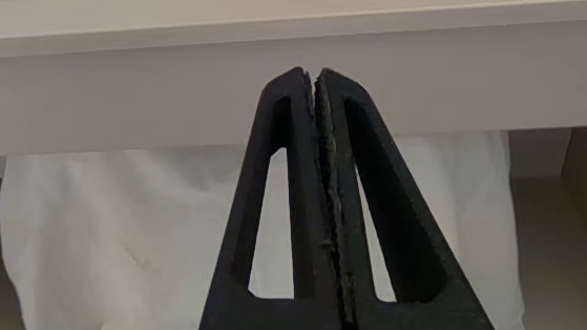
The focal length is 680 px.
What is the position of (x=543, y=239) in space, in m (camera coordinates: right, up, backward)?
(0.315, -0.092, -0.890)

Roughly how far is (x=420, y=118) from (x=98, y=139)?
21.9 cm

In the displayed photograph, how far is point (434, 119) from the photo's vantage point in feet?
1.509

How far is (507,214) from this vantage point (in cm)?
71.0

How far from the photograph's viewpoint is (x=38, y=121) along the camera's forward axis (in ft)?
1.485

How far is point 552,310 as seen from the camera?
2.680 feet

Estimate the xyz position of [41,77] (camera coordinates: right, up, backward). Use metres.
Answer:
(-0.161, 0.056, -0.425)

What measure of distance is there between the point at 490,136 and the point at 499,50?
240 millimetres

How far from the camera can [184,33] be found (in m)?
0.402

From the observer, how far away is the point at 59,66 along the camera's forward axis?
1.371 feet

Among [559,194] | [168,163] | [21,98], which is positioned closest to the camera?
[21,98]

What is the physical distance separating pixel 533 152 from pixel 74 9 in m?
0.710

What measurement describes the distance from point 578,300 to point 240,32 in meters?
0.607

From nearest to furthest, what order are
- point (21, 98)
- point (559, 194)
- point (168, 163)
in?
point (21, 98)
point (168, 163)
point (559, 194)

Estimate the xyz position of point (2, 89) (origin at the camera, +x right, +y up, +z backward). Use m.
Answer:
(-0.189, 0.049, -0.431)

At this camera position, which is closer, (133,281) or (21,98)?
(21,98)

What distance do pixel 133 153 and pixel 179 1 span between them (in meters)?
0.224

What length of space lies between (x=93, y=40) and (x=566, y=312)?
64.5 cm

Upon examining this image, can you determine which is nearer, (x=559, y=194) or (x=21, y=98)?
(x=21, y=98)

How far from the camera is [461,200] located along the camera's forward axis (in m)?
0.654

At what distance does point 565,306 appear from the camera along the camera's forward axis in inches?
32.31

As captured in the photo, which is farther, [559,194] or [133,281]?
[559,194]

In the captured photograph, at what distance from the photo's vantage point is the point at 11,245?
67.4 centimetres
